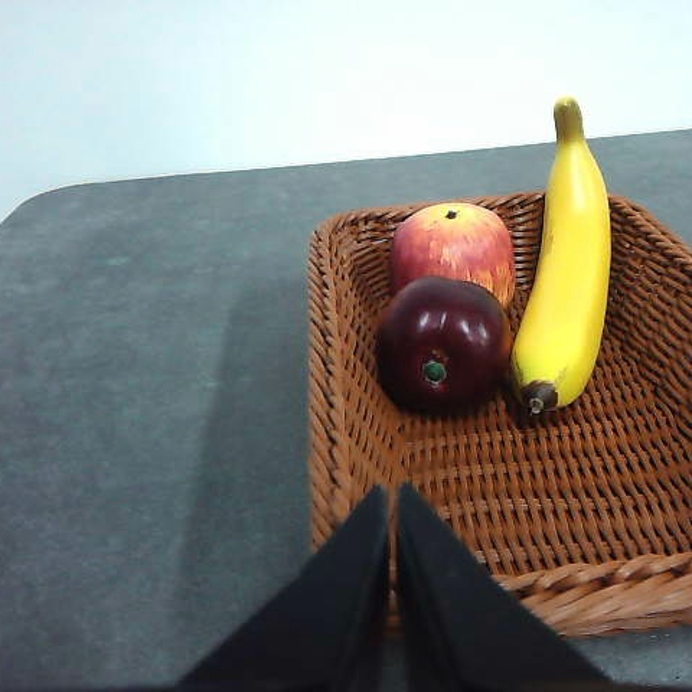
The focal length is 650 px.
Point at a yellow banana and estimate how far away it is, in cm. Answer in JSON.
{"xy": [557, 345], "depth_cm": 29.6}
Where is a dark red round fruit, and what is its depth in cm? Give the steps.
Position in the image: (444, 339)
Endpoints: (431, 411), (455, 280)
Size in pixels = sqrt((455 - 431)^2 + (411 - 280)^2) = 133 px
True size: about 6.2 cm
Depth = focal length * true size / size in pixels = 650 * 6.2 / 133 = 30.3 cm
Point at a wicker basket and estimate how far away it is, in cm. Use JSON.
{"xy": [672, 498], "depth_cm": 26.8}
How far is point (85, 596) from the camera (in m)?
0.253
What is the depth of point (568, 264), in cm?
34.4
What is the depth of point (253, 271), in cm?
48.9
